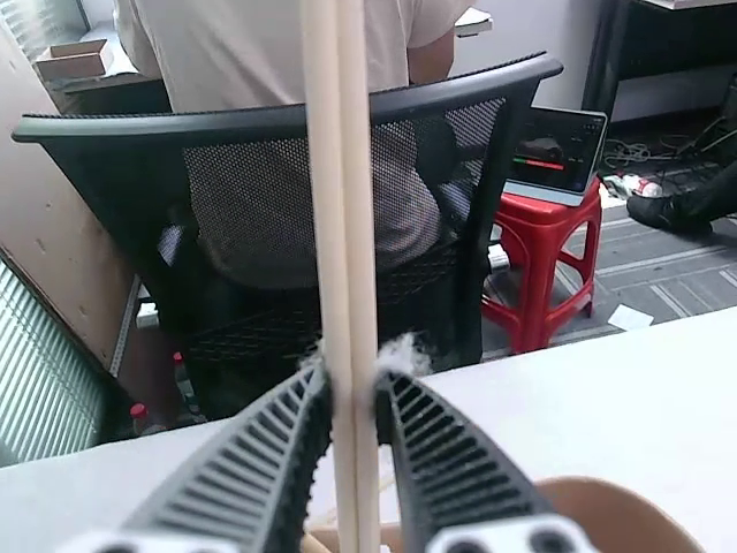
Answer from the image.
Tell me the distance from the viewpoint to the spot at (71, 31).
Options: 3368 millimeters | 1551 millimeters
1551 millimeters
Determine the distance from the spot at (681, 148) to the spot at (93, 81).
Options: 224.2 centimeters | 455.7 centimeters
224.2 centimeters
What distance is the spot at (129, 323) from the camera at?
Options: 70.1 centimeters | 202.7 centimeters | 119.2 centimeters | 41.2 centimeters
119.2 centimeters
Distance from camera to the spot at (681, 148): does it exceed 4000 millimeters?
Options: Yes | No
No
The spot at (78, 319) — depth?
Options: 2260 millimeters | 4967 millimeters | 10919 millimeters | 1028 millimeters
1028 millimeters
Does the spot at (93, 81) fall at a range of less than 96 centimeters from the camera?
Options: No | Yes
No
